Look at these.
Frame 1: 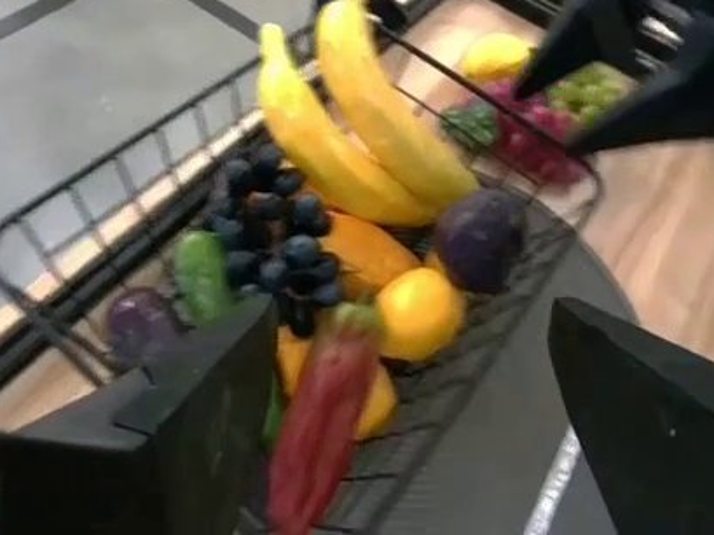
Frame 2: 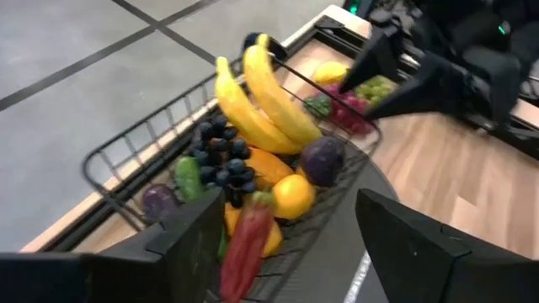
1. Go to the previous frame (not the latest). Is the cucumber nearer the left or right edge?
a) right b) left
b) left
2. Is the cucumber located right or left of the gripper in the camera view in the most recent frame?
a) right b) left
b) left
